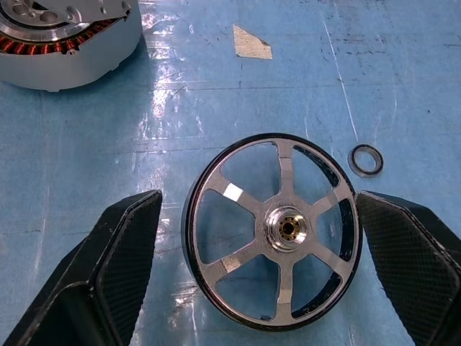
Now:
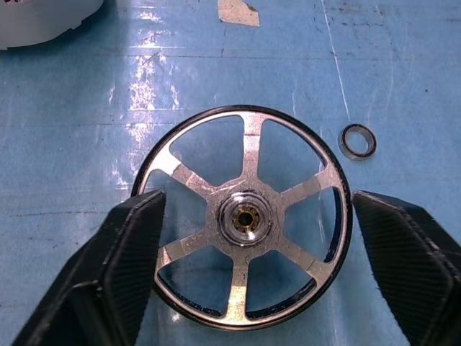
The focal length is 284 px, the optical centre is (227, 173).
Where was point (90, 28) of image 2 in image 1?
[124, 67]
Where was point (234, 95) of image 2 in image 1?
[252, 122]
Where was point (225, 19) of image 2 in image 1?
[241, 54]
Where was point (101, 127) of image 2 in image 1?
[138, 155]
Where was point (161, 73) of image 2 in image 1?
[187, 104]
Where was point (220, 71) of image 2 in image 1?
[238, 100]
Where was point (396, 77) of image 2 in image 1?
[399, 100]
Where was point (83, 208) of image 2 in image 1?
hidden
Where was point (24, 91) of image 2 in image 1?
[72, 125]
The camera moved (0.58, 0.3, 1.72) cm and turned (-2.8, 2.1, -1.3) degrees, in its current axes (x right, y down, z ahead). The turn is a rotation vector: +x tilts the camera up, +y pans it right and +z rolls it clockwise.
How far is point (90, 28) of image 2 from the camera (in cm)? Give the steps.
In image 1: (124, 67)
Lens distortion: small
Without the rotation = (124, 67) rotated by (2.8, -2.1, 1.3) degrees = (113, 47)
Disparity in x = 113 − 90 = 23 px
Pixels from centre = 113 − 227 = -114 px
Depth = (focal length × move right − pixels from centre × move ahead) / disparity = (284 × 0.58 − (-114) × 1.72) / 23 = (164.72 − (-196.08)) / 23 = 360.8 / 23 = 15.7 cm
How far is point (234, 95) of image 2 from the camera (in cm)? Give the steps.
In image 1: (252, 122)
Lens distortion: small
Without the rotation = (252, 122) rotated by (2.8, -2.1, 1.3) degrees = (243, 108)
Disparity in y = 108 − 95 = 13 px
Pixels from centre = 108 − 173 = -65 px
Depth = (focal length × move down − pixels from centre × move ahead) / disparity = (284 × 0.3 − (-65) × 1.72) / 13 = (85.2 − (-111.8)) / 13 = 197 / 13 = 15.2 cm
